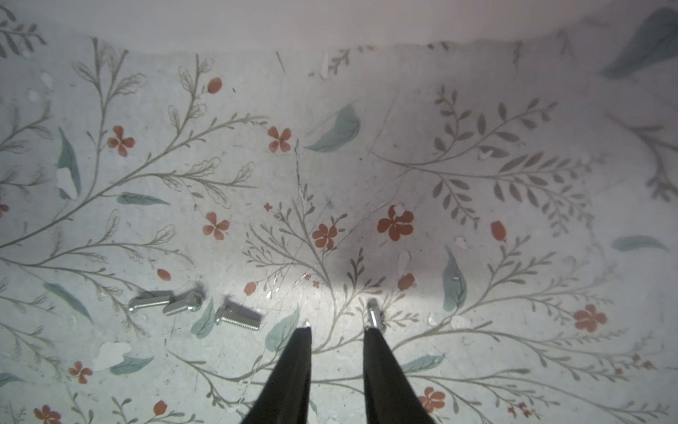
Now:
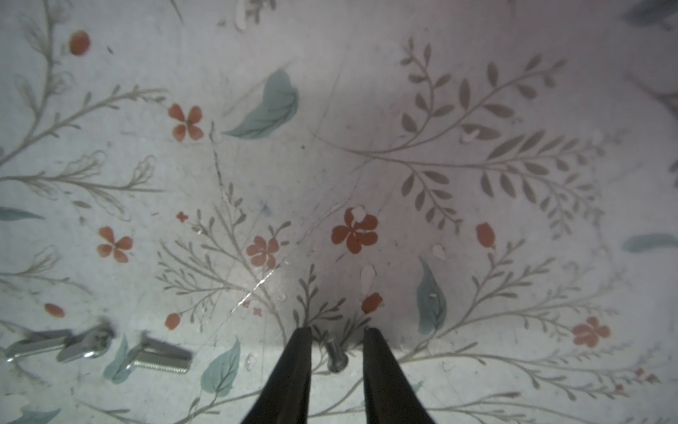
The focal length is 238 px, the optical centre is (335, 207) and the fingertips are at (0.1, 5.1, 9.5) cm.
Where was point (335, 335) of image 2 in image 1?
[376, 307]
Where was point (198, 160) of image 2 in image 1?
[285, 166]
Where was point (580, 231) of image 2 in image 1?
[575, 231]
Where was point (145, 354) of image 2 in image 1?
[228, 314]
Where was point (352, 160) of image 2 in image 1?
[396, 170]
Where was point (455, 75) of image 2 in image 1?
[474, 111]
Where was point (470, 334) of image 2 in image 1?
[486, 313]
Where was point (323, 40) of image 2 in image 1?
[380, 86]
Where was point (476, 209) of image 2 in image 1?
[491, 210]
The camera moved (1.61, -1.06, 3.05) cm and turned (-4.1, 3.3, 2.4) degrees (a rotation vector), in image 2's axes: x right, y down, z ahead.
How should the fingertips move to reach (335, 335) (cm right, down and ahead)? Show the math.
Same point in image 1: (376, 307)
Lens distortion: small
Corrected for the turn = (376, 307) rotated by (4.1, -3.3, -2.4) degrees = (365, 285)
Shift in y = 285 - 335 = -50 px
Pixels from centre = 285 - 207 = 78 px
Depth = (focal length × move down - pixels from centre × move ahead) / shift = (238 × (-1.06) - 78 × 3.05) / (-50) = (-252.28 - 237.9) / (-50) = -490.18 / (-50) = 9.8 cm
Right of the camera ≈ 0.0 cm
Down from the camera ≈ 5.0 cm
From the fingertips = (right, down, depth) - fingertips = (0.0, 5.0, 9.8) - (0.1, 5.1, 9.5) = (-0.1, -0.1, 0.3) cm
Is that point where the fingertips would close? yes
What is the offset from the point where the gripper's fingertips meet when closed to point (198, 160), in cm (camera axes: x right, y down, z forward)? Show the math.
Same point in image 1: (285, 166)
Lens distortion: small
Corrected for the turn = (285, 166) rotated by (4.1, -3.3, -2.4) degrees = (268, 150)
Shift in x = 268 - 198 = 70 px
Pixels from centre = 268 - 335 = -67 px
Depth = (focal length × move right - pixels from centre × move ahead) / shift = (238 × 1.61 - (-67) × 3.05) / 70 = (383.18 - (-204.35)) / 70 = 587.53 / 70 = 8.4 cm
Right of the camera ≈ -4.8 cm
Down from the camera ≈ -1.5 cm
From the fingertips = (right, down, depth) - fingertips = (-4.8, -1.5, 8.4) - (0.1, 5.1, 9.5) = (-4.9, -6.6, -1.1) cm
Is that point where the fingertips would close? no
